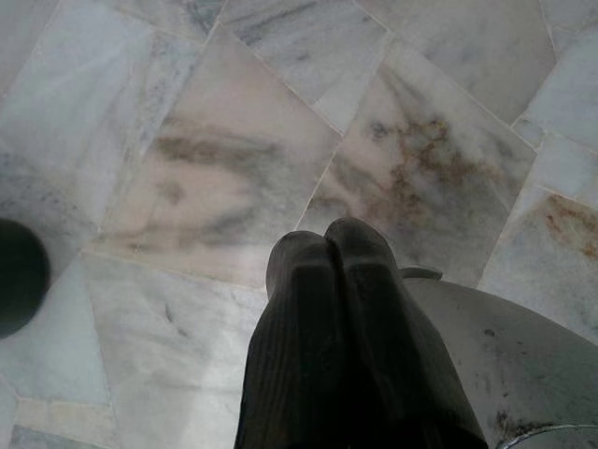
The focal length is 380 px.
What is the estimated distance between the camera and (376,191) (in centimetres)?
64.3

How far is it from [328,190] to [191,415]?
44.5 cm

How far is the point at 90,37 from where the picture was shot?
72.1cm

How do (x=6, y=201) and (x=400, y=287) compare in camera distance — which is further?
(x=6, y=201)

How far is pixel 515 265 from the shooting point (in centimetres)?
62.1

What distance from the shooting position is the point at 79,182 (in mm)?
689

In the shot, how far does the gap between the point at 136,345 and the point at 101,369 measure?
3.06 inches

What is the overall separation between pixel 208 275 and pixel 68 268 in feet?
0.86

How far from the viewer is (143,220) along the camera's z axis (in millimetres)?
669

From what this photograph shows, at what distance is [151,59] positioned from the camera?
70.2 centimetres

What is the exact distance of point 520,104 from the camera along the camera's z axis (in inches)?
25.62

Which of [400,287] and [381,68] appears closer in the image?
[400,287]

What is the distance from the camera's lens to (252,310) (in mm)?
640

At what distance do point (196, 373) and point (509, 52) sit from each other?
0.77m

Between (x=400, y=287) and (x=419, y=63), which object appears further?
(x=419, y=63)

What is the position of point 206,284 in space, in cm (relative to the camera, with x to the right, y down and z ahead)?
(-16.3, 10.2, 64.9)

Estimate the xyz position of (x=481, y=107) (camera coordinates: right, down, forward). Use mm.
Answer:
(309, -203, 653)

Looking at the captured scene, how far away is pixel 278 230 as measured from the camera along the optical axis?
0.65 m

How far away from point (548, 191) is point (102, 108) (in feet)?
2.62

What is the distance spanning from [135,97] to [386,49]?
462 mm

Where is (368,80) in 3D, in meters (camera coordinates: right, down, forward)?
(0.116, -0.252, 0.667)
